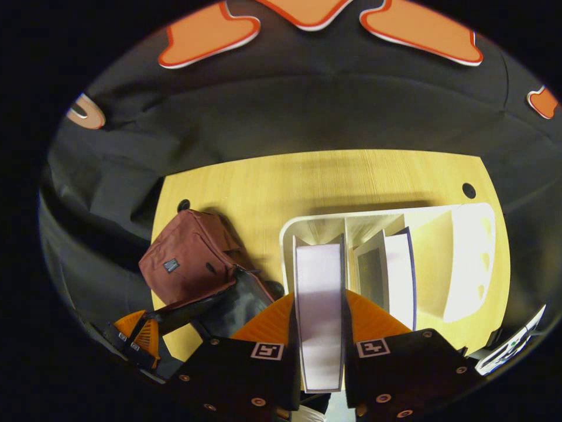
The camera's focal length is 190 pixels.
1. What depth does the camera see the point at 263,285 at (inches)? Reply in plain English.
From the viewpoint of this photo, the point at 263,285 is 13.7 in away.
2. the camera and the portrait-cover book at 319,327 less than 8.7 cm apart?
no
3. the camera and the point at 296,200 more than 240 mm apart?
yes
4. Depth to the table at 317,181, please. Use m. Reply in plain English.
The distance from the camera to the table at 317,181 is 0.461 m.
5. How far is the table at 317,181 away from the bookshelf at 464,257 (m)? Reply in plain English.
The segment joining the table at 317,181 and the bookshelf at 464,257 has a length of 0.383 m.
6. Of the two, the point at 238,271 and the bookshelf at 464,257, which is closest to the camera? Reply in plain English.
Of the point at 238,271 and the bookshelf at 464,257, nearest the camera position is the bookshelf at 464,257.
